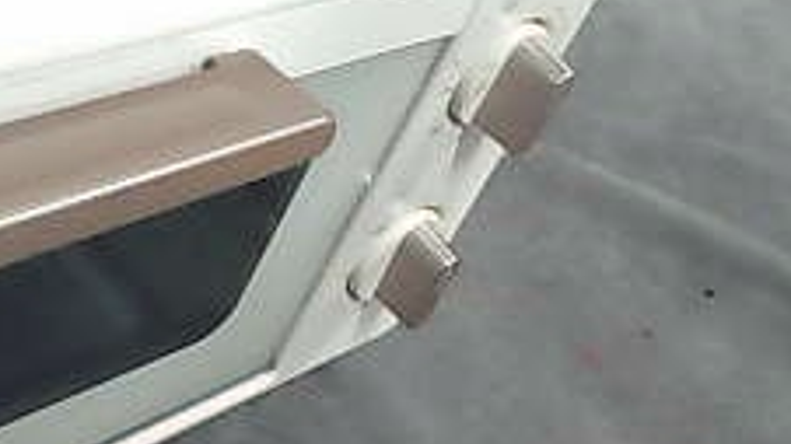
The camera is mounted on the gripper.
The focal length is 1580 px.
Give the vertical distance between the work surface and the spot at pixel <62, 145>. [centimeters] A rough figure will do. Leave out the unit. 19
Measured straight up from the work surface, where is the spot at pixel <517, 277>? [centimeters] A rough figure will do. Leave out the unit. 0
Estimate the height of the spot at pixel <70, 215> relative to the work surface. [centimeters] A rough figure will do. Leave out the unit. 19
